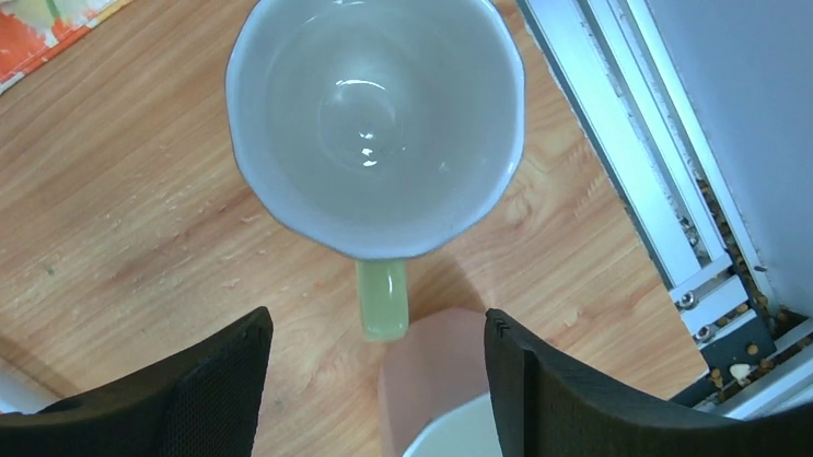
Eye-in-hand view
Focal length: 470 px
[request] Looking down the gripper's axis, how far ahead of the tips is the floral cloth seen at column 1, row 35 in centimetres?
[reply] About 12.2 cm.
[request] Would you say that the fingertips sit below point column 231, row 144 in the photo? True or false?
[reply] True.
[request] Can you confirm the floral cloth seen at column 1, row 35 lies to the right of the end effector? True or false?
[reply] False.
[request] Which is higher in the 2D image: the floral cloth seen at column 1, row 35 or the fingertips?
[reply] The floral cloth seen at column 1, row 35.
